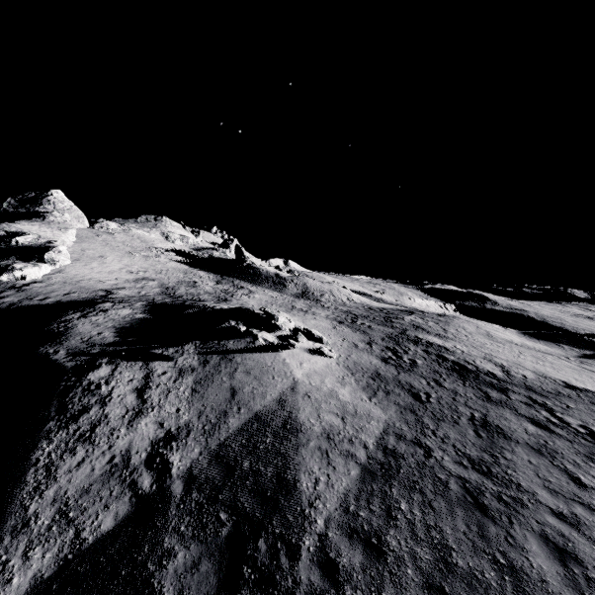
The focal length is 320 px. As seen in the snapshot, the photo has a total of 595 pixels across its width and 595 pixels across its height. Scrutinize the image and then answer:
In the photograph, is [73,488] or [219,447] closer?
[73,488]

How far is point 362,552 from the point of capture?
6.54m

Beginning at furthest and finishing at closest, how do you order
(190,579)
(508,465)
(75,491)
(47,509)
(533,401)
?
(533,401)
(508,465)
(75,491)
(47,509)
(190,579)

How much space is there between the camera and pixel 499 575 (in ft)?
19.9

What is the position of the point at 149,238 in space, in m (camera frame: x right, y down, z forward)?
(-27.28, -10.72, 58.73)

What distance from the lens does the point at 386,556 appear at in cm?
646

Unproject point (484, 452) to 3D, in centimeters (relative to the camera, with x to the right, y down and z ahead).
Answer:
(596, 495, 998)

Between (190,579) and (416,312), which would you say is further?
(416,312)

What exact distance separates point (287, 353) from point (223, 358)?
310cm

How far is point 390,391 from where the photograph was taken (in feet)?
44.8

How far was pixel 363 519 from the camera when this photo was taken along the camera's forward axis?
7.35 m

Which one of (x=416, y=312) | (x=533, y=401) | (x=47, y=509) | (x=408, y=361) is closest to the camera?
(x=47, y=509)

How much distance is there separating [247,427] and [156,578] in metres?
4.70

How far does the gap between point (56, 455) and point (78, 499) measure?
5.12 ft

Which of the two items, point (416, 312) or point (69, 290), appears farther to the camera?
point (416, 312)

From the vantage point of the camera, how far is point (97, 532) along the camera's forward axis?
22.5 ft

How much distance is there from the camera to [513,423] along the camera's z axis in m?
11.8

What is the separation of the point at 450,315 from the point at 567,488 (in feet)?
98.0

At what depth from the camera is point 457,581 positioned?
19.6 feet

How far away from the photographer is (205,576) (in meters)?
5.96

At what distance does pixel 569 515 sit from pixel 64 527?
11.7 meters

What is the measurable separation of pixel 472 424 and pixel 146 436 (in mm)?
11134

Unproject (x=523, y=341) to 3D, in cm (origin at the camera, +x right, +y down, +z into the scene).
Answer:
(2206, 437, 3066)
